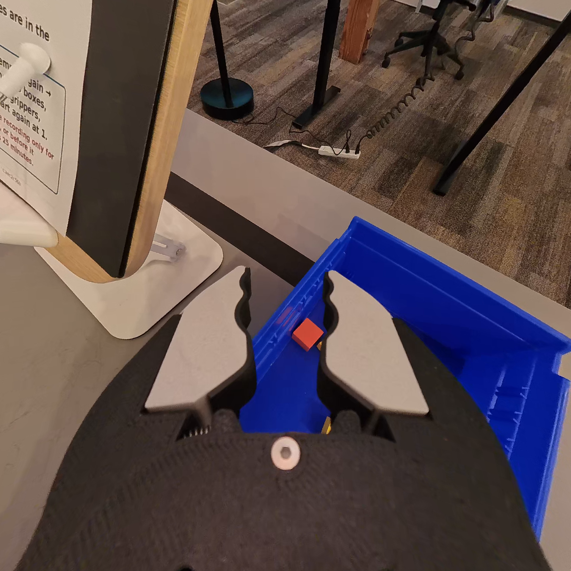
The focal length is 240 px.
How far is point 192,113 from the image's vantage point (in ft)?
1.49

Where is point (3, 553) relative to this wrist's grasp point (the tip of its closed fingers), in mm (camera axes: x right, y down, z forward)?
(-242, 237, 60)

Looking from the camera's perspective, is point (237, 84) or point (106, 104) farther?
point (237, 84)

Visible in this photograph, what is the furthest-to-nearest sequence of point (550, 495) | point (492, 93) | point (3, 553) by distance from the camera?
point (492, 93) → point (550, 495) → point (3, 553)

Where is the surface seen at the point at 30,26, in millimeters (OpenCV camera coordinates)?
(-116, -118, 109)

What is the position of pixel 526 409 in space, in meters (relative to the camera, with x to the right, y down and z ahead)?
(0.195, 0.101, 0.194)

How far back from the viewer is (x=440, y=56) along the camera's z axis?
217.6 centimetres

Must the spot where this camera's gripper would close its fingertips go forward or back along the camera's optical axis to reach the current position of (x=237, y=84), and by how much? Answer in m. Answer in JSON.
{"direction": "forward", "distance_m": 1.565}

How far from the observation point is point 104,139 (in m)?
0.11

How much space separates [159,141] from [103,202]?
0.05m

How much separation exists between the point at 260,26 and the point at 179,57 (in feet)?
10.50

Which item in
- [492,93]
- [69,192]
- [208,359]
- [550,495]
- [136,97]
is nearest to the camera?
[208,359]

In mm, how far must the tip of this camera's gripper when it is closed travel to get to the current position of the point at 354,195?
1485

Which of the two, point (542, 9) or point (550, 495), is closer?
point (550, 495)

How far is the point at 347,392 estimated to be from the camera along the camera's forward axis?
0.07 m

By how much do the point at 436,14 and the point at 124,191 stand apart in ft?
9.20

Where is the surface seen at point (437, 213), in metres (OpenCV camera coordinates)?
(0.905, -0.431, 1.431)

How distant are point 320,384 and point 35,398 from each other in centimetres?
33.9

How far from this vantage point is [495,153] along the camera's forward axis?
1677mm

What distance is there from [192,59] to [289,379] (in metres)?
0.27

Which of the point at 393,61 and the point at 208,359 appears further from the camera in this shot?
the point at 393,61

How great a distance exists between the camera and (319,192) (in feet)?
1.28

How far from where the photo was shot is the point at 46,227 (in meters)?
0.14

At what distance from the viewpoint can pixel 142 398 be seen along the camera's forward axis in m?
0.06

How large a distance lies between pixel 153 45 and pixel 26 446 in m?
0.35

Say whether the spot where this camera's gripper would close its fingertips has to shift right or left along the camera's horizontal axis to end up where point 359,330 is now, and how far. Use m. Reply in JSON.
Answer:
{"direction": "right", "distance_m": 0.026}

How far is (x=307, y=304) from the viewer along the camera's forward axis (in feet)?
0.84
